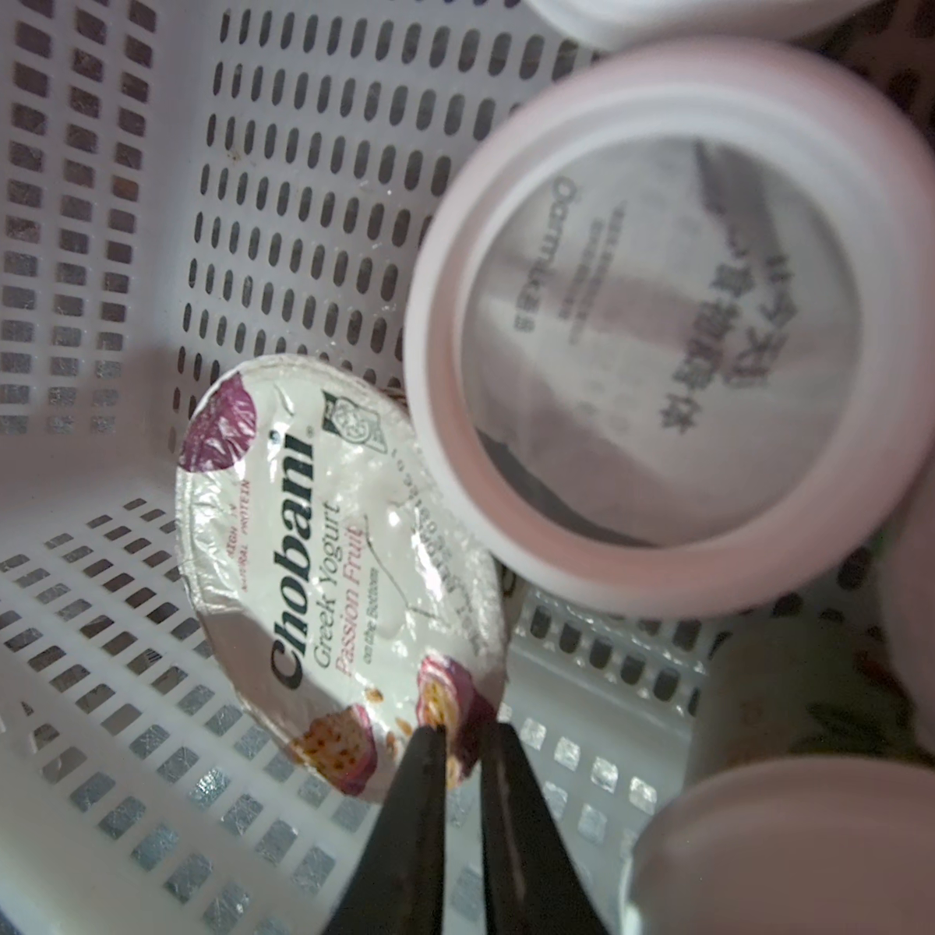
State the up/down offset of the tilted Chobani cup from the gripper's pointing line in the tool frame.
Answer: 19 mm up
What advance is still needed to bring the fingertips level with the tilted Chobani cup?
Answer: about 28 mm
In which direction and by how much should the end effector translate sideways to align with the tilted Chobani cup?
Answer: 25 mm left
